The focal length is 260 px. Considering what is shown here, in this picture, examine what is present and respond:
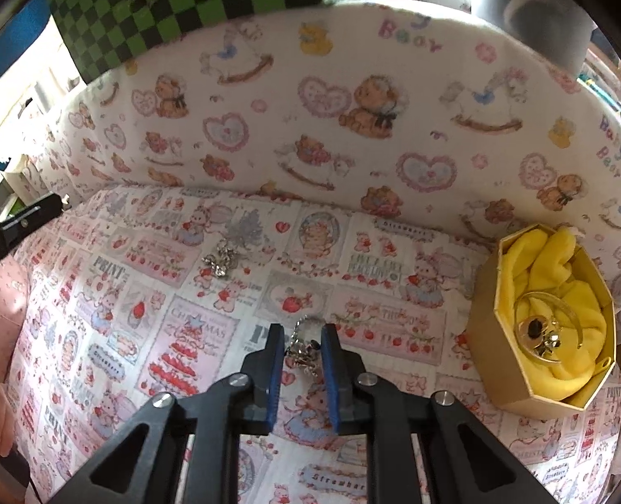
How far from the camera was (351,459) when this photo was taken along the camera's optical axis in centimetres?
9.6

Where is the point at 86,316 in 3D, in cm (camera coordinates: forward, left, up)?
(14.6, 18.8, -5.2)

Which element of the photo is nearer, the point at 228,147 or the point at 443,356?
the point at 443,356

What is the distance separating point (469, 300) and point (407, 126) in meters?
0.114

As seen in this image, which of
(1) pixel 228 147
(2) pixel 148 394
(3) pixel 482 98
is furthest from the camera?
(1) pixel 228 147

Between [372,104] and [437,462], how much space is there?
14.8 cm

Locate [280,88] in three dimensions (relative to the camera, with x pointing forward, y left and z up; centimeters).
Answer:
(11.7, 1.5, 8.9)

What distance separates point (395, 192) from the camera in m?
0.157

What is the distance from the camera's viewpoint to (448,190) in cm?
13.9

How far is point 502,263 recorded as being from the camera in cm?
11.9

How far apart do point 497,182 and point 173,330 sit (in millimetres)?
224

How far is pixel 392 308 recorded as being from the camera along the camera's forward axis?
0.469 feet

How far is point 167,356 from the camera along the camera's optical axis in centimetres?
13.3

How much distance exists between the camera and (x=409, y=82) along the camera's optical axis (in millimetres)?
94

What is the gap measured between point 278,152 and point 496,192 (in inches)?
5.64

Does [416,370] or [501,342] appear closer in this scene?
[501,342]

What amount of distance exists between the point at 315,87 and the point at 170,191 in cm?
17.4

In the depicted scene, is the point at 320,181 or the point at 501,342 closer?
the point at 501,342

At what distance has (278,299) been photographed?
15.2cm

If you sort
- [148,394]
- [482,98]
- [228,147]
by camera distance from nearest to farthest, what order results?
[482,98] → [148,394] → [228,147]

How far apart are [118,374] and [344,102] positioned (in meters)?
0.221

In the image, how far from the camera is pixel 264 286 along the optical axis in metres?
0.157

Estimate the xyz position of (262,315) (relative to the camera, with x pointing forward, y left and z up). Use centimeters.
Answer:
(14.7, 2.9, -3.8)
